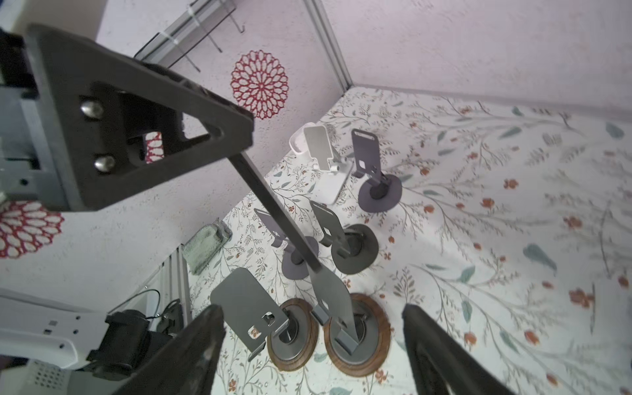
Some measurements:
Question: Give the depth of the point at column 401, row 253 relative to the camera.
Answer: 0.339 metres

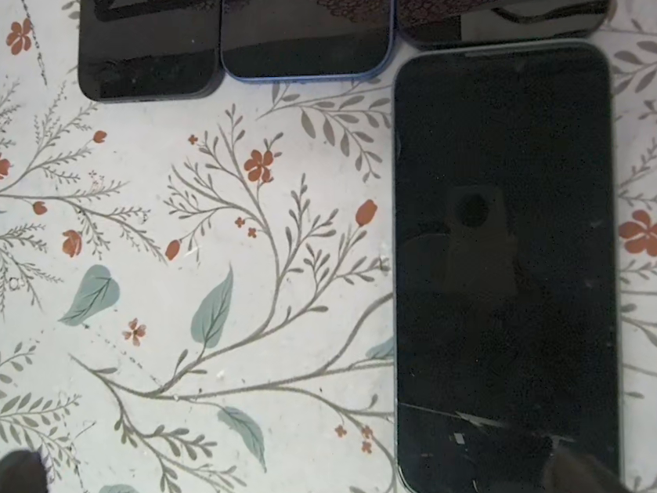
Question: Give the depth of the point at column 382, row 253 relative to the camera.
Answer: 0.205 metres

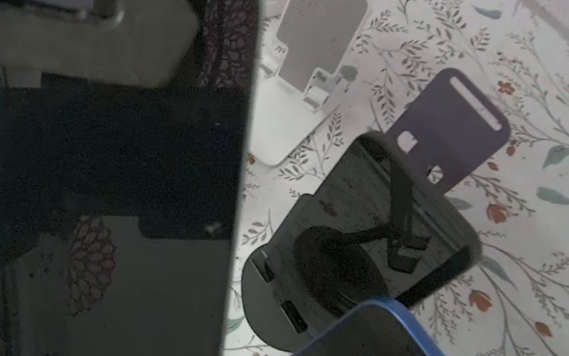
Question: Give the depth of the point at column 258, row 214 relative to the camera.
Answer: 0.434 metres

